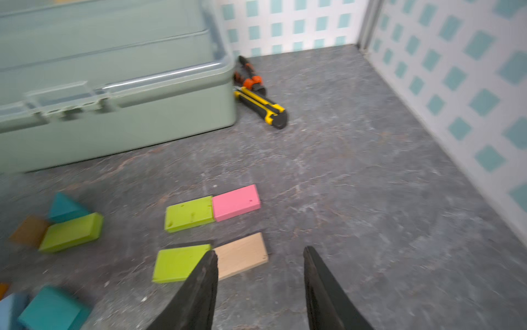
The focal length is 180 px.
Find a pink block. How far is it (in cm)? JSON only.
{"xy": [237, 202], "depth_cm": 24.1}
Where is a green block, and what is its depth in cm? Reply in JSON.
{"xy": [72, 233], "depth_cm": 23.6}
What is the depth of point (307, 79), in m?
0.415
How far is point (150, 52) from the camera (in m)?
0.244
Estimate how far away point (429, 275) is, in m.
0.191
